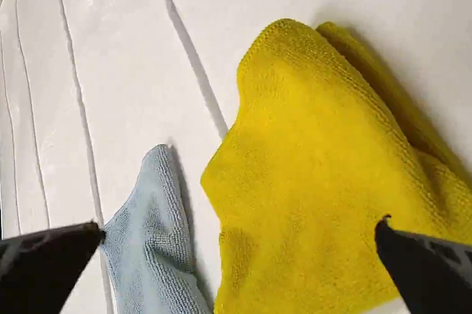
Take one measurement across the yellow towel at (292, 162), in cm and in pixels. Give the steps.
True span ≈ 13.1 cm
Opposite edges: (238, 66), (375, 306)
Apparent span = sqrt((375 - 238)^2 + (306 - 66)^2) = 276 px
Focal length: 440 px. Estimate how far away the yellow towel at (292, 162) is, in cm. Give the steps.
Depth = focal length * true span / apparent span = 440 * 13.1 / 276 = 20.9 cm
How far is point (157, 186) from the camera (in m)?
0.360
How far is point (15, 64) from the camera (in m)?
1.088
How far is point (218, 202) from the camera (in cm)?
27.6
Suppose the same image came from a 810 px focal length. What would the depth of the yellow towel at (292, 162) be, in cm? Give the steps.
Depth = focal length * true span / apparent span = 810 * 13.1 / 276 = 38.4 cm
